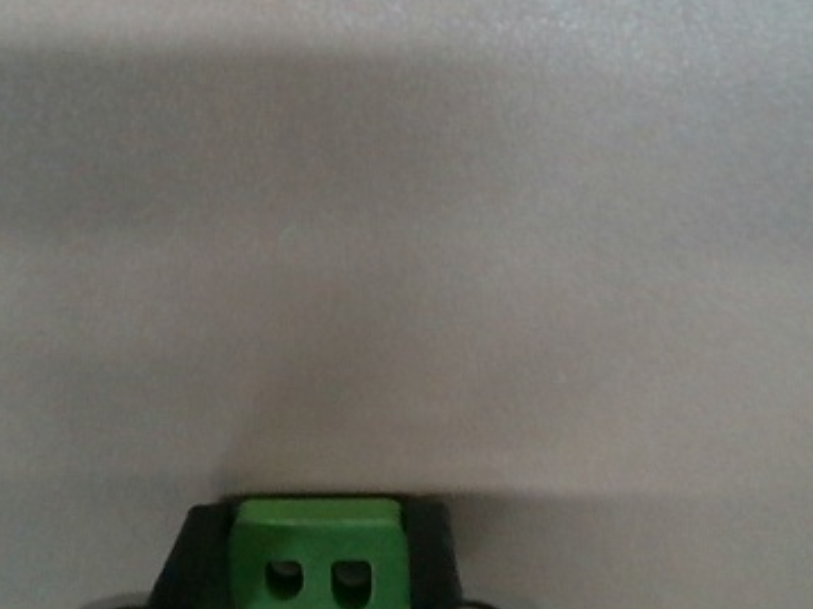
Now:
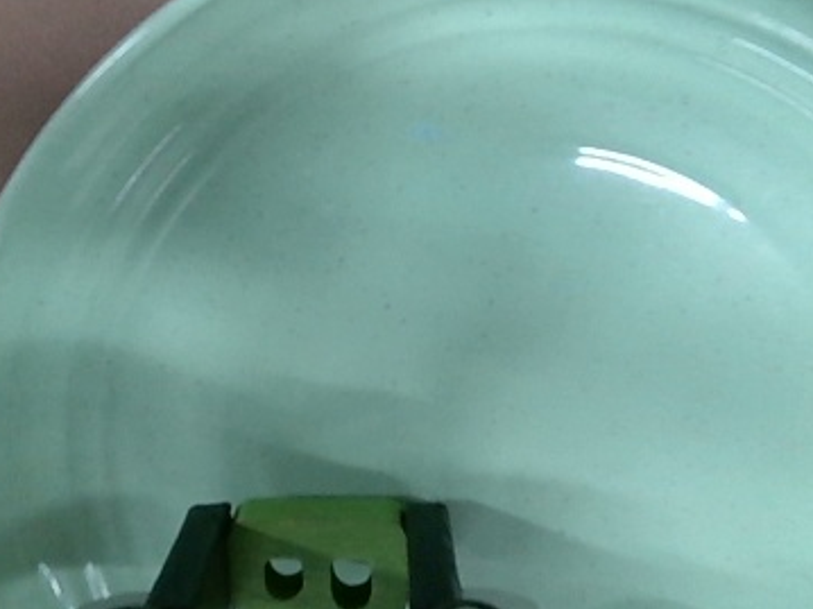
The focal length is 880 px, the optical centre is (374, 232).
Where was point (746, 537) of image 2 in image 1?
out of view
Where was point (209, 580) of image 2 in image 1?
on the gripper
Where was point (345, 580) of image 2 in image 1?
moved
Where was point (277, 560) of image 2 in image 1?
moved
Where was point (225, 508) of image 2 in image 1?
on the gripper
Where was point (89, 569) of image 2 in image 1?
out of view
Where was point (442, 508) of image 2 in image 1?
on the gripper
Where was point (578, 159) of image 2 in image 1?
out of view
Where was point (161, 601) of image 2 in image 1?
on the gripper
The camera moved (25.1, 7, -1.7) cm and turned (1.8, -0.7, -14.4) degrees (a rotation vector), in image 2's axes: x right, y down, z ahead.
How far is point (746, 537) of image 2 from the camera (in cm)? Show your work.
In image 1: out of view, so can't triangulate
Depth ≈ 15.5 cm
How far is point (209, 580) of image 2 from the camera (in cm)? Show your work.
In image 1: it moves with the camera, so can't triangulate
Depth ≈ 13.7 cm
